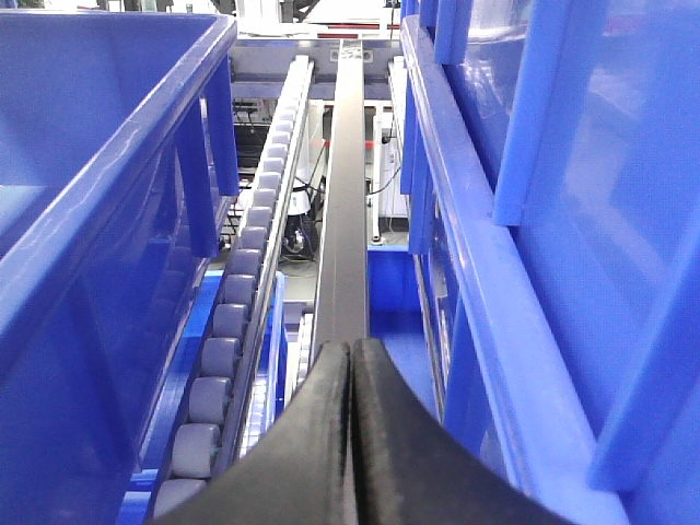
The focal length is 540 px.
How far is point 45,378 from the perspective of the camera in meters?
0.19

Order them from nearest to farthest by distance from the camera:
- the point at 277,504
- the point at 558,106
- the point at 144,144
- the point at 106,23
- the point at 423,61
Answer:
the point at 277,504, the point at 558,106, the point at 144,144, the point at 423,61, the point at 106,23

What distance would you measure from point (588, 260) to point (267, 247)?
0.39 metres

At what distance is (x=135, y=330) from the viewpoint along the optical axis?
0.29 m

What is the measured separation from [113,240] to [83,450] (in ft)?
0.30

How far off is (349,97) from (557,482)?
67.5cm

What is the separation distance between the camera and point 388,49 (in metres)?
0.95

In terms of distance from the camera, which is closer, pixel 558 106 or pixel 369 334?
pixel 558 106

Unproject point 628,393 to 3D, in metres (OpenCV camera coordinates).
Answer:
(0.050, 0.027, 0.098)

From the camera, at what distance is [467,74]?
0.29 m

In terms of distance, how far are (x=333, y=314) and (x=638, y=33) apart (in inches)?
11.21

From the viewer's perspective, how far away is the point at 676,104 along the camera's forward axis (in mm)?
102

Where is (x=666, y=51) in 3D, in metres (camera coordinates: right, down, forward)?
(0.062, -0.038, 0.106)

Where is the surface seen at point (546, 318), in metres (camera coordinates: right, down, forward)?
(0.058, 0.022, 0.162)

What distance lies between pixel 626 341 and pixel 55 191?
0.54 m

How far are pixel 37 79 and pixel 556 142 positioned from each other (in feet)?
1.55

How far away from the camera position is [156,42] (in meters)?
0.46

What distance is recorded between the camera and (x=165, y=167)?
335 mm

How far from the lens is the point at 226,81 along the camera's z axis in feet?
1.45

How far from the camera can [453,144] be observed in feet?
0.82

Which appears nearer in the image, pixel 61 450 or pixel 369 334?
pixel 61 450

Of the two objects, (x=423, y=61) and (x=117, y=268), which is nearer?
(x=117, y=268)

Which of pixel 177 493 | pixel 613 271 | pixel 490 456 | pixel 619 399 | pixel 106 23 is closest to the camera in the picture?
pixel 619 399
